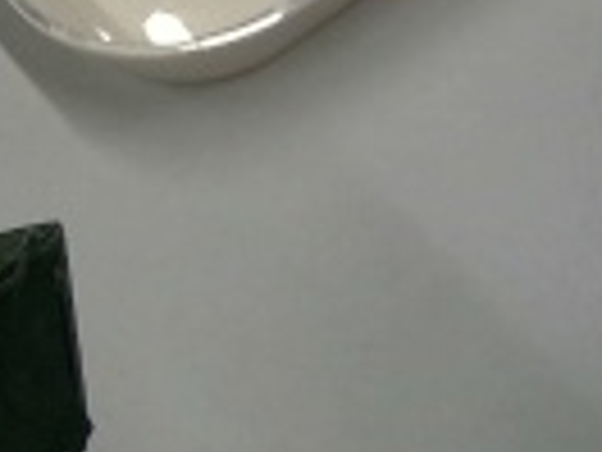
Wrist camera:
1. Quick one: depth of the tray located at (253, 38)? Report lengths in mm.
154 mm.
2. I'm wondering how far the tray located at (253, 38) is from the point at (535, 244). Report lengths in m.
0.054 m.
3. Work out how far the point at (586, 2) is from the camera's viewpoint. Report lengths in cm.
16.8 cm.
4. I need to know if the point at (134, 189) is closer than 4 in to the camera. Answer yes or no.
No.
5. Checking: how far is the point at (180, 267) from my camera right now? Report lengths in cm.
15.8 cm.
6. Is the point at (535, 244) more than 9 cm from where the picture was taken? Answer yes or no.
Yes.
